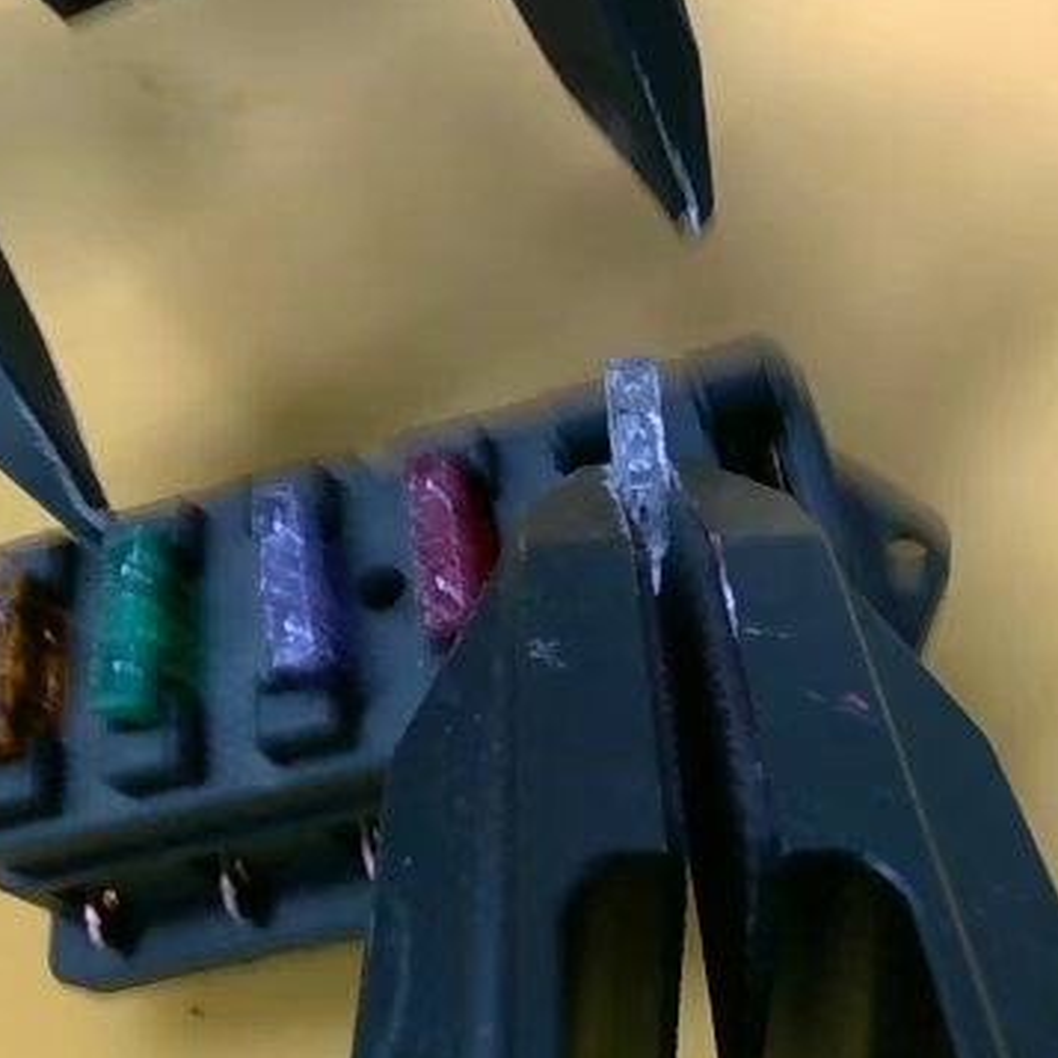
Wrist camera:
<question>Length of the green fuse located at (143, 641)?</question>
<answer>0.021 meters.</answer>
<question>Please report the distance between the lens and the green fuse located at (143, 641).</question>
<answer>0.116 meters.</answer>
